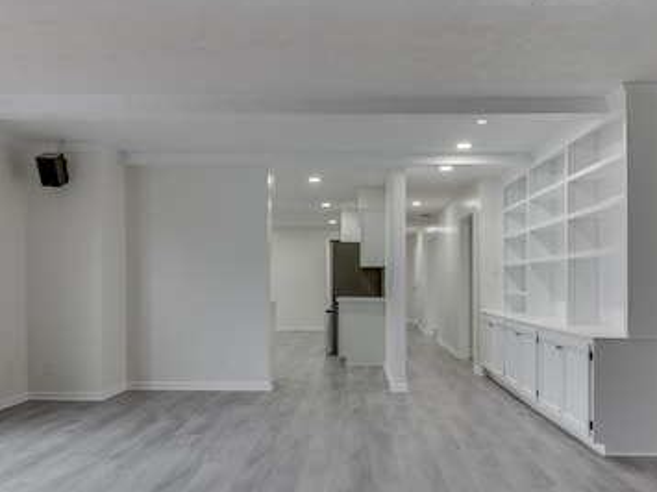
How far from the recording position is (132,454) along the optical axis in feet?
13.5

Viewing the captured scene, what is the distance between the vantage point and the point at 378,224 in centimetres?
853

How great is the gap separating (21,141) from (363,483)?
490cm

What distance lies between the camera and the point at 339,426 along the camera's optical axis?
4893 mm

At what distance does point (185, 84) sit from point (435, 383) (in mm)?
4589

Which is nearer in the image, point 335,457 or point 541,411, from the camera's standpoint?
point 335,457

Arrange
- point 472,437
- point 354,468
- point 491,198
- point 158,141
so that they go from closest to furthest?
point 354,468, point 472,437, point 158,141, point 491,198

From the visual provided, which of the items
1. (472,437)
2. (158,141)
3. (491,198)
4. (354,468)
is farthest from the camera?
(491,198)

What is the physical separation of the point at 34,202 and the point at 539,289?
18.1ft

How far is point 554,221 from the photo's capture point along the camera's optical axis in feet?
18.5

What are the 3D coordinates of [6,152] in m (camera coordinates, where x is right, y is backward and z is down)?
(-3.14, -5.88, -0.89)

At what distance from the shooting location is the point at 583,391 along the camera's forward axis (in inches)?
165

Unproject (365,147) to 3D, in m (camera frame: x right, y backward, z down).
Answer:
(0.39, -6.05, -1.00)

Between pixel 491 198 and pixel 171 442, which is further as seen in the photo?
pixel 491 198

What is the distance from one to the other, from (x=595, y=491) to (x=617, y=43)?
2671 millimetres

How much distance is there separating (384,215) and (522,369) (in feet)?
11.5

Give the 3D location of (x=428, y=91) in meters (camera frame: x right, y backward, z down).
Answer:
(0.75, -4.36, -1.13)

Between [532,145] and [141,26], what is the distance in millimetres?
4138

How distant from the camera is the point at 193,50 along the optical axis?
3.69 metres

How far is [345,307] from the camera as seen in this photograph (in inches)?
358

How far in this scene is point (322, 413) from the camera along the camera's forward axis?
17.7ft

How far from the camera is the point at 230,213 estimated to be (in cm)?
671

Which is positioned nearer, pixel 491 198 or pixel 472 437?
pixel 472 437
